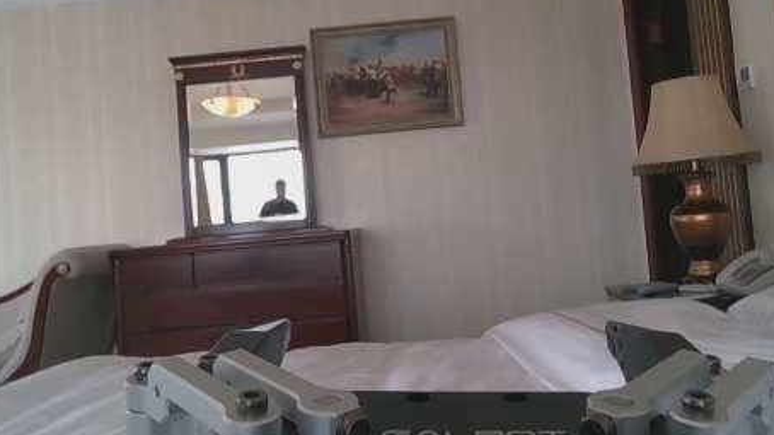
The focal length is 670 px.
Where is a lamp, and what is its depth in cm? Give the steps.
Pixel: (693, 128)
Endpoints: (656, 84), (731, 229)
Apparent span = √((731 - 656)² + (229 - 84)²) = 163 px
Physical span ≈ 57.3 cm
Depth = focal length · physical span / apparent span = 670 · 57.3 / 163 = 235.5 cm
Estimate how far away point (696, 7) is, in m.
2.710
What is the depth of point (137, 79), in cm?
366.9
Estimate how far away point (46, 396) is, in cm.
133.9
